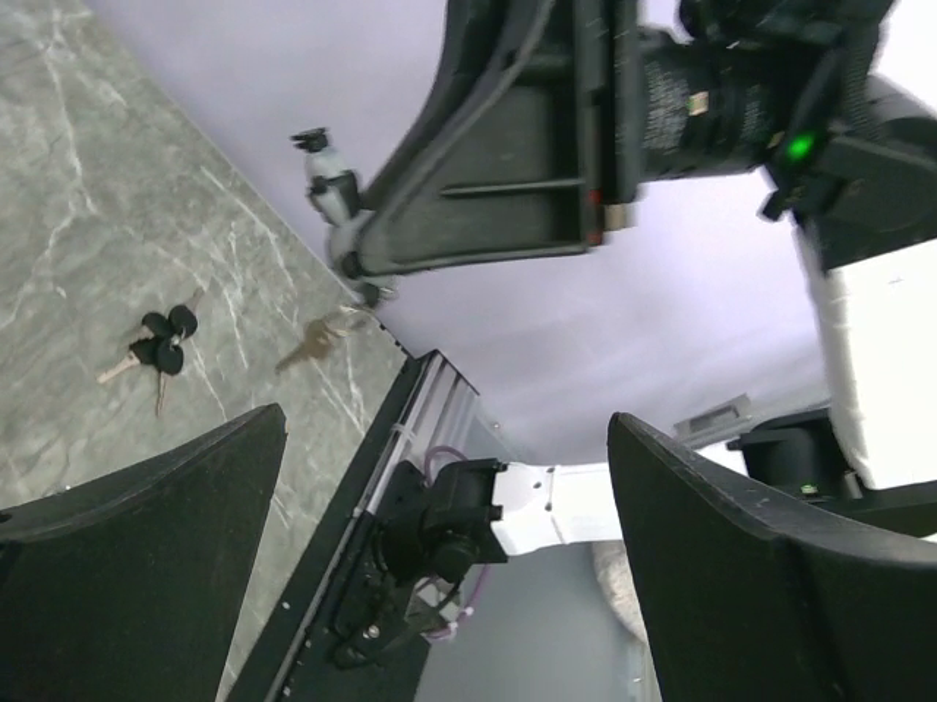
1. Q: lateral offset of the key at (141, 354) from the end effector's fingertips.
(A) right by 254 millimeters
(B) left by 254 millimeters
(B)
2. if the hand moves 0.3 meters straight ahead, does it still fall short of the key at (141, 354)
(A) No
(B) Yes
(A)
